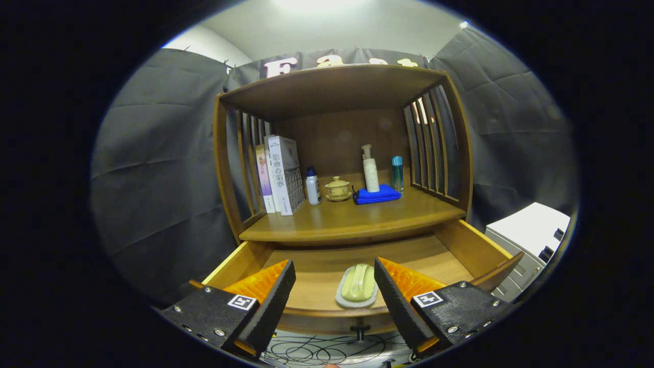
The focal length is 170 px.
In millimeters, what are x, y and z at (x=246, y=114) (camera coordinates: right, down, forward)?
(-253, -260, 402)

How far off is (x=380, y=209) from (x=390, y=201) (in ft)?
0.225

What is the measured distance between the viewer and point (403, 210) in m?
0.375

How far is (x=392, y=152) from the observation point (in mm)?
600

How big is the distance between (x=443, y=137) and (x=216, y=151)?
0.539 m

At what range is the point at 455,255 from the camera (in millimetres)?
281

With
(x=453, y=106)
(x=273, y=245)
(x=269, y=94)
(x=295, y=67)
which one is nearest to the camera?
(x=453, y=106)

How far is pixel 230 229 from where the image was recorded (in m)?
0.829

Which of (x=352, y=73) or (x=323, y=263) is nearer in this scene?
(x=352, y=73)

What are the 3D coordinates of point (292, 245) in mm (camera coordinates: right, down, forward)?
(-116, 183, 457)

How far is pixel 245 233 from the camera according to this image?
1.113ft

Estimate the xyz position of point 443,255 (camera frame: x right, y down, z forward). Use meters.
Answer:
(0.267, 0.179, 0.305)

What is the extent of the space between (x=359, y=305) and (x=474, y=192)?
3.539 ft

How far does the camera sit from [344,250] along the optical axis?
42.1 cm

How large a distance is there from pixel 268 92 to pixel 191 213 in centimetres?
80.0

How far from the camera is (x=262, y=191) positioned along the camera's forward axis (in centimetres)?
48.1

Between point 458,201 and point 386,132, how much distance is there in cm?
40.5

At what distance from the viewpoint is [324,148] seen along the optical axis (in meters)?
0.611

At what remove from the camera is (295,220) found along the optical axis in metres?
0.411

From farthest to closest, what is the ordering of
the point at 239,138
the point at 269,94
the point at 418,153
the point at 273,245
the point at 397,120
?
the point at 397,120 → the point at 418,153 → the point at 273,245 → the point at 239,138 → the point at 269,94

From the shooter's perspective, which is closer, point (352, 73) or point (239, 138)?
point (352, 73)

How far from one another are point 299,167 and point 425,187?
1.525 feet

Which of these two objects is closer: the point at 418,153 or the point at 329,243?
the point at 329,243
